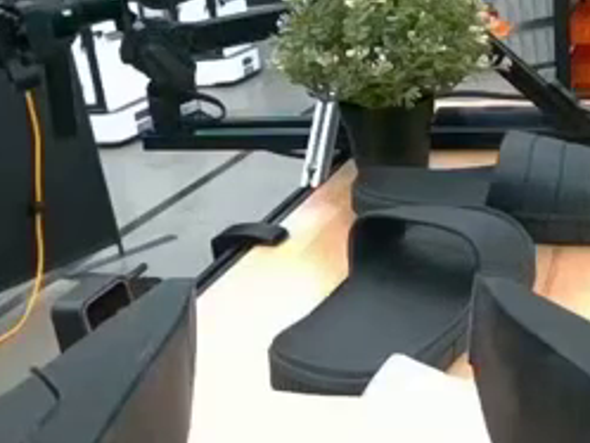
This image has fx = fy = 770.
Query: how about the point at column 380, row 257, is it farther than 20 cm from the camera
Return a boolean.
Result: True
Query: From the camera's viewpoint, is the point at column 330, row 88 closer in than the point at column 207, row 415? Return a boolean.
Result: False
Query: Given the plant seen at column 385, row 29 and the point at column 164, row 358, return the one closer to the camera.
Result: The point at column 164, row 358.
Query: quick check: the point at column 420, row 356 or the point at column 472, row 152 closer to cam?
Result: The point at column 420, row 356.
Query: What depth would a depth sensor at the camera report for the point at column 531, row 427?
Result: 8.9 cm.
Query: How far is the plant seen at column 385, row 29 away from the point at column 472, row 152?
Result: 19.6 cm.
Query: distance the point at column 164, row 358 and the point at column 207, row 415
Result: 31.1 cm.
